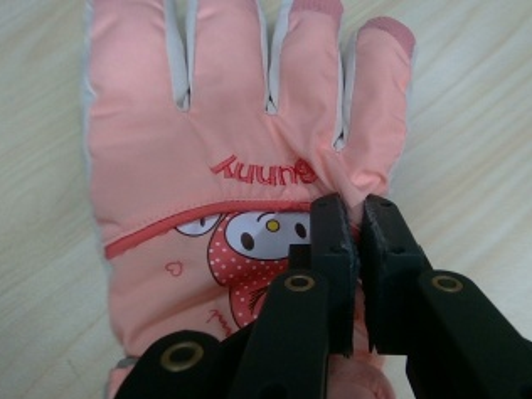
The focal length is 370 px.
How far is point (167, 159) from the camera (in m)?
0.13
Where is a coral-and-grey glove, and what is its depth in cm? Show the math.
Location: (233, 133)
Opposite edges: (91, 178), (388, 178)
Size in the image = 388 - 91 = 297 px
True size ≈ 10.0 cm
Distance from the camera = focal length * true size / size in the image = 370 * 10.0 / 297 = 12.5 cm
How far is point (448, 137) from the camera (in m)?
0.17
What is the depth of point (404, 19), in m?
0.18
